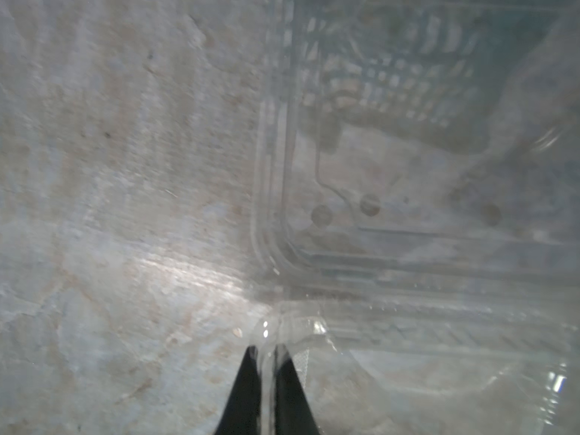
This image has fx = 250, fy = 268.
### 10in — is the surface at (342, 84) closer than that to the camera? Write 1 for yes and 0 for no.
1

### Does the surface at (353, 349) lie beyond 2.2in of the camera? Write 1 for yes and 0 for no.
1

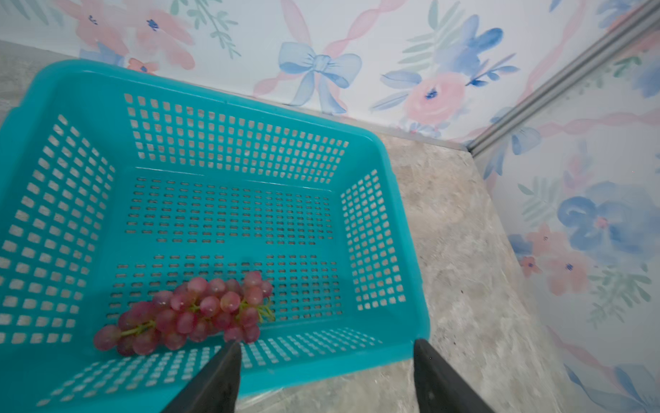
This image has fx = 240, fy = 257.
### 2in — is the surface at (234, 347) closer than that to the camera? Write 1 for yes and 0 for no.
0

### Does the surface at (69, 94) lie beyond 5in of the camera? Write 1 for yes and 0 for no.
1

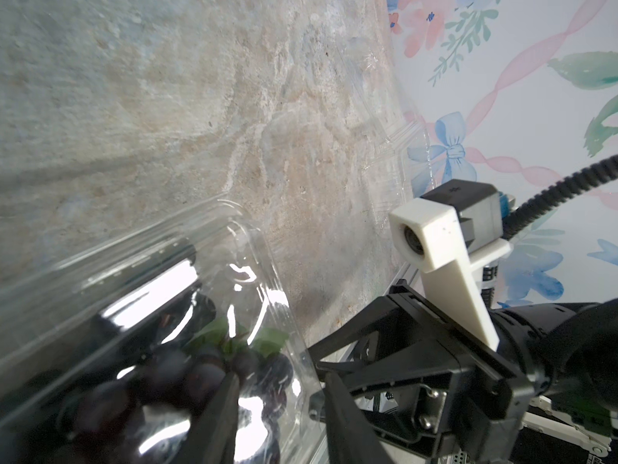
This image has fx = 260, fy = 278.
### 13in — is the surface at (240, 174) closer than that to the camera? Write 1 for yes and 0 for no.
1

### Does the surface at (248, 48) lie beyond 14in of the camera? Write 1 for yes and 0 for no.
0

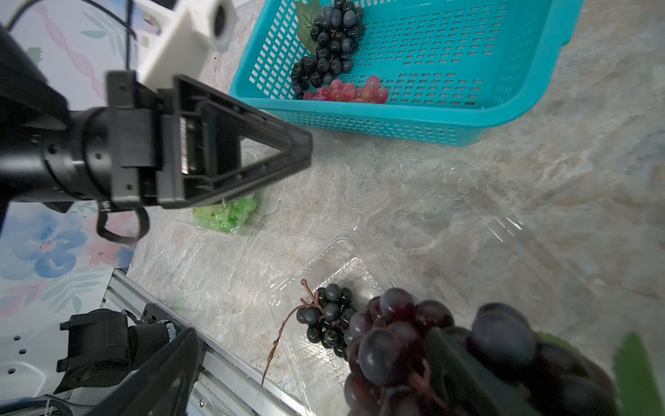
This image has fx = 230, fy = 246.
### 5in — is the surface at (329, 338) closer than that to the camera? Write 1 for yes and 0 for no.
0

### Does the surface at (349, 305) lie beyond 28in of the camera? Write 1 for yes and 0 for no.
0

